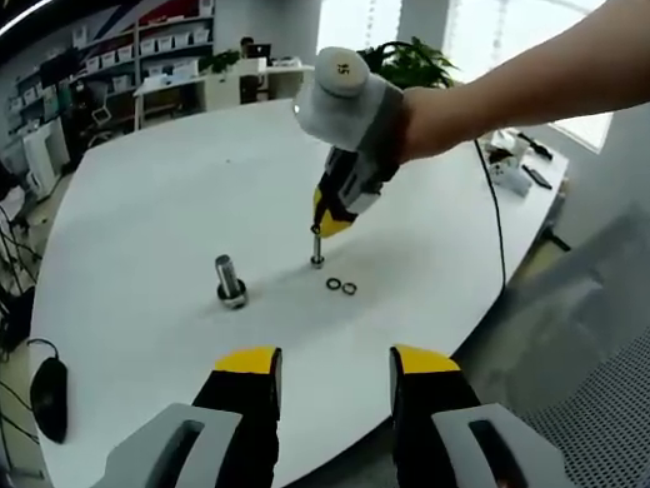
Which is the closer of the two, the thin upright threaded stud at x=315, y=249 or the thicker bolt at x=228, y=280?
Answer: the thicker bolt
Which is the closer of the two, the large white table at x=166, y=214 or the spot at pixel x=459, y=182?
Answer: the large white table at x=166, y=214
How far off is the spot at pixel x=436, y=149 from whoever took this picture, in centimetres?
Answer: 20.0 centimetres
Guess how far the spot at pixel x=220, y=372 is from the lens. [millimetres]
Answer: 84 millimetres
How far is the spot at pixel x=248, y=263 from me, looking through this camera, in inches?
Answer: 13.6 inches
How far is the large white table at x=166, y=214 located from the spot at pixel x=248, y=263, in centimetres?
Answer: 20.7 centimetres
